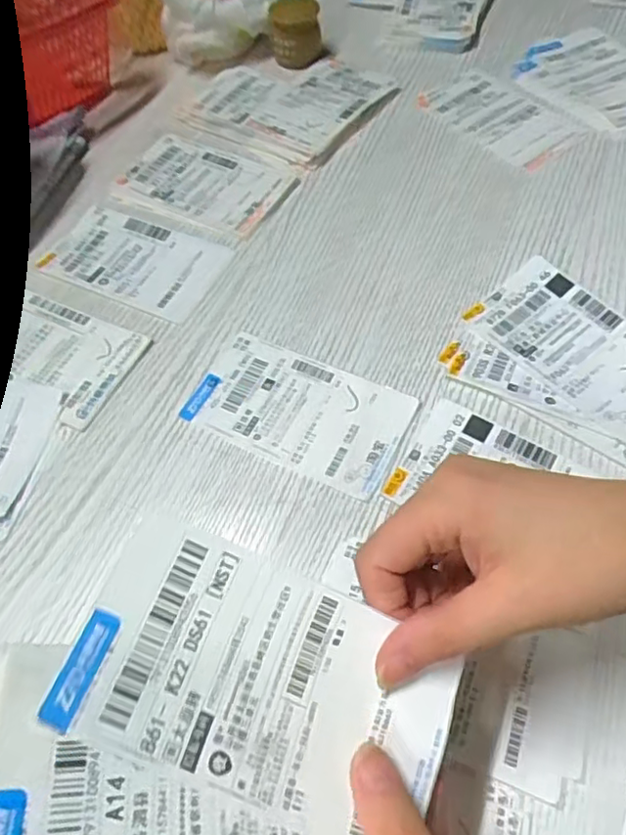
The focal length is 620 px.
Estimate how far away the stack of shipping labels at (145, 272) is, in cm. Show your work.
Endpoints: (35, 265), (231, 252)
True size ≈ 14.5 cm
Apparent size = √((231 - 35)² + (265 - 252)²) = 196 px
Distance from the camera = focal length · true size / apparent size = 620 · 14.5 / 196 = 45.9 cm
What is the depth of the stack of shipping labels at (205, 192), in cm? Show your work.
Endpoints: (112, 193), (299, 179)
True size ≈ 14.8 cm
Apparent size = √((299 - 112)² + (193 - 179)²) = 188 px
Distance from the camera = focal length · true size / apparent size = 620 · 14.8 / 188 = 48.8 cm
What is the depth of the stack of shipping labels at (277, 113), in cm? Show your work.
Endpoints: (184, 115), (398, 87)
True size ≈ 18.7 cm
Apparent size = √((398 - 184)² + (115 - 87)²) = 216 px
Distance from the camera = focal length · true size / apparent size = 620 · 18.7 / 216 = 53.7 cm
